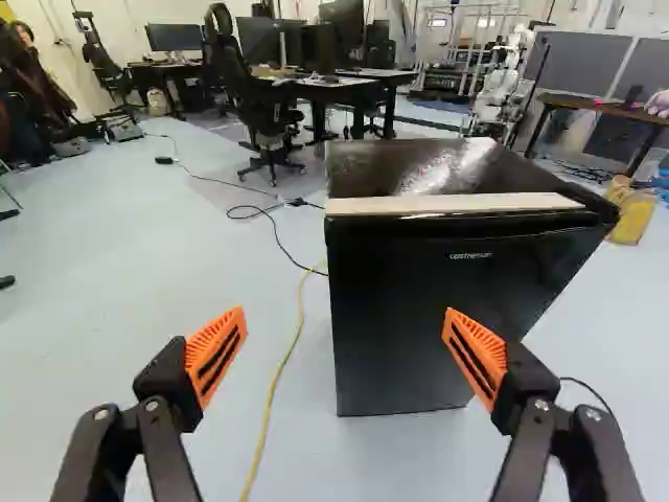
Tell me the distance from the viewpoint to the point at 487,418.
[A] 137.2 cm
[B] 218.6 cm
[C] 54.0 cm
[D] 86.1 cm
D
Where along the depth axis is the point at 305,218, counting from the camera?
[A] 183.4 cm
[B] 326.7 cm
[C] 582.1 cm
A
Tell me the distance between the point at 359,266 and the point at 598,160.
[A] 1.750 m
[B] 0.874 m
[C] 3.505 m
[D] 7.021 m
C
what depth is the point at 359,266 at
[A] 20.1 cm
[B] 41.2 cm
B
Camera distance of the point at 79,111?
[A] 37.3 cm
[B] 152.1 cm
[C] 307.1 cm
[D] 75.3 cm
C
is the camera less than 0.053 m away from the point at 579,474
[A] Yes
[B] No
B
